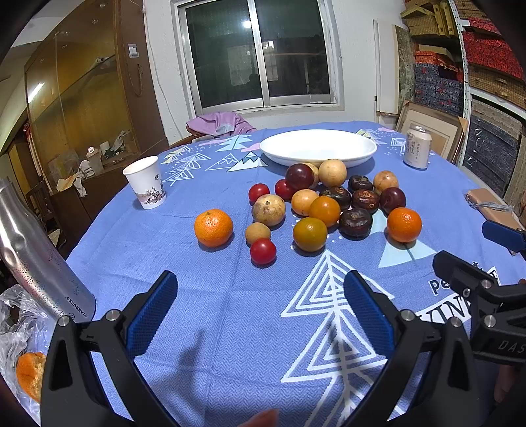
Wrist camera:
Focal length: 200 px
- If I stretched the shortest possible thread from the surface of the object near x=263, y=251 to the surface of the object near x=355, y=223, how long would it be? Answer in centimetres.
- about 8.1cm
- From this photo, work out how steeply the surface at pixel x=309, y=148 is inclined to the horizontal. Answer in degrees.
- about 4°
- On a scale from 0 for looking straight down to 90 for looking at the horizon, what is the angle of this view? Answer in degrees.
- about 54°
